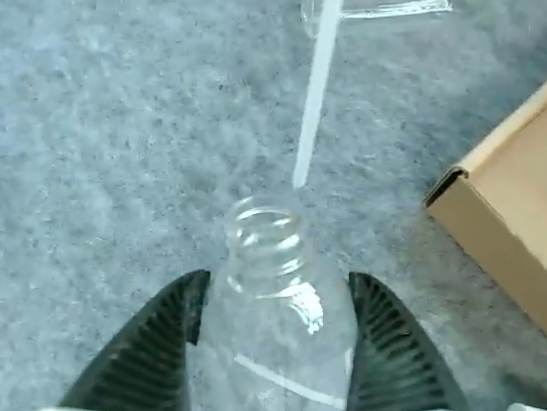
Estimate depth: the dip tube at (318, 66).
The dip tube at (318, 66) sits 0.225 meters from the camera.
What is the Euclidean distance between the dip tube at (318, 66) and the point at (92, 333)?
In the real scene, the dip tube at (318, 66) and the point at (92, 333) are separated by 0.157 meters, point to point.
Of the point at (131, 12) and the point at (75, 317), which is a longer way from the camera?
Comparing the point at (131, 12) with the point at (75, 317), the object at greater depth is the point at (131, 12).
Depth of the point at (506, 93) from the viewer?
The distance between the lens and the point at (506, 93) is 0.220 meters.
